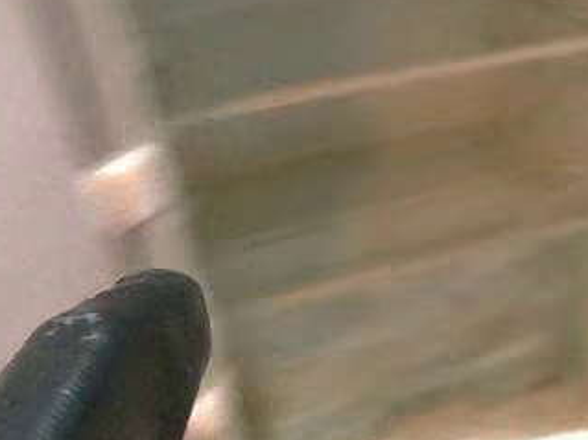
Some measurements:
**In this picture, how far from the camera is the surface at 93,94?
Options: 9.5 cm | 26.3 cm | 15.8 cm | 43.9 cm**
43.9 cm

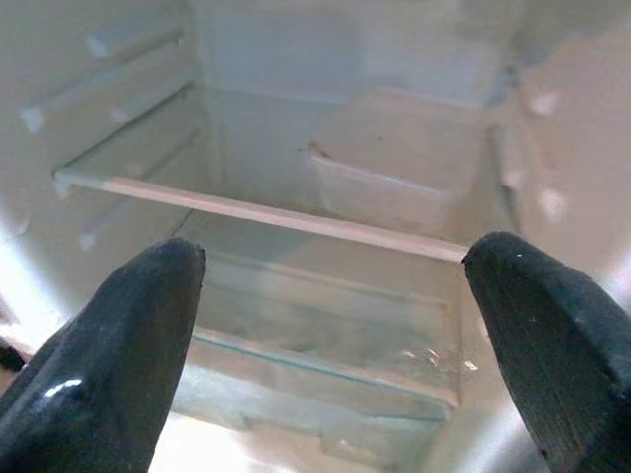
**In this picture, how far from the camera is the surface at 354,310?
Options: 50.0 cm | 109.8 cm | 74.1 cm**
50.0 cm

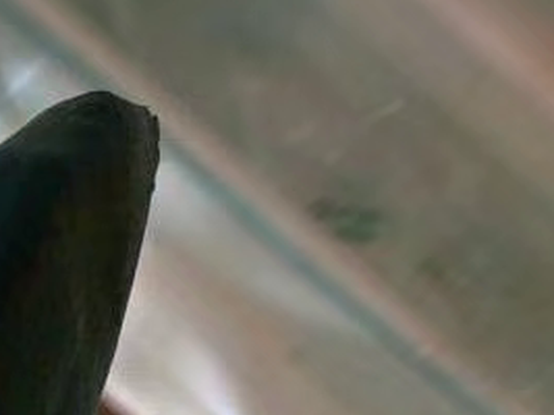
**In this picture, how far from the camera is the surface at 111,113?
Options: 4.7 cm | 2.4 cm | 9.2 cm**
9.2 cm

